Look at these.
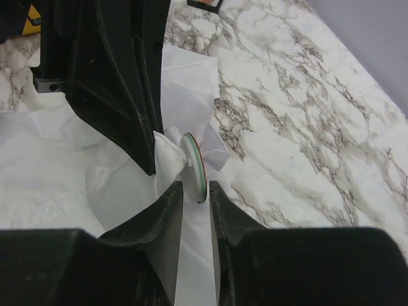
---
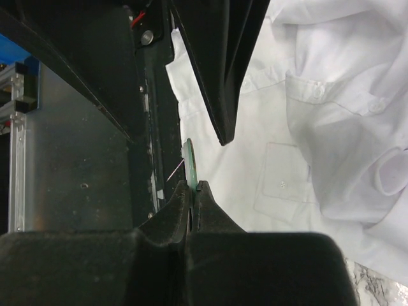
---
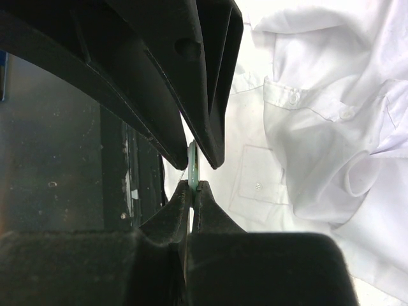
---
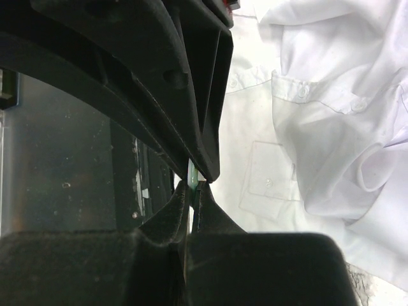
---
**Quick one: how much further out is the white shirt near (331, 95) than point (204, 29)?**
Approximately 15.2 cm.

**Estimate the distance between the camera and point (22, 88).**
Approximately 63.6 cm.

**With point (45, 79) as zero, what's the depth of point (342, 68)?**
22.1 cm behind.

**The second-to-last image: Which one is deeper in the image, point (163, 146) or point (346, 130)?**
Point (346, 130), by depth.

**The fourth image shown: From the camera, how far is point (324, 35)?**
Around 31.2 cm.

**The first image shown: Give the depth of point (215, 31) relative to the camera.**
About 50.0 cm.

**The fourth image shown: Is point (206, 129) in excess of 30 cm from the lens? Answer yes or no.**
no

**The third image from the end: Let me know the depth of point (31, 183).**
64.7 cm from the camera.

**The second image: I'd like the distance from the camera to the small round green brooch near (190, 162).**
13.1 cm from the camera.

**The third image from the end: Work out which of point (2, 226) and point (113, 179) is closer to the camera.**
It looks like point (113, 179) is nearer.

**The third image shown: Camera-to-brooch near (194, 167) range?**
13.1 cm.

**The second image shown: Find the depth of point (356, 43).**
Looks like 29.7 cm.

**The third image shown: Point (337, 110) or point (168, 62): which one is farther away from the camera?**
Point (337, 110) is the more distant one.

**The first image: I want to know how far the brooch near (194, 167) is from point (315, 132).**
Roughly 34.1 cm.

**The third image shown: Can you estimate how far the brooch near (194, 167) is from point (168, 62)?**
Around 6.1 cm, point to point.

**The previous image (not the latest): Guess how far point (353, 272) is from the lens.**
The depth is 28.9 cm.

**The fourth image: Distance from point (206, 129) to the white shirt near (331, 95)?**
About 19.1 cm, straight-line.

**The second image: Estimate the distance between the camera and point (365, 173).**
Its depth is about 19.1 cm.

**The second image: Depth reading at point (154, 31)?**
Somewhere near 48.0 cm.

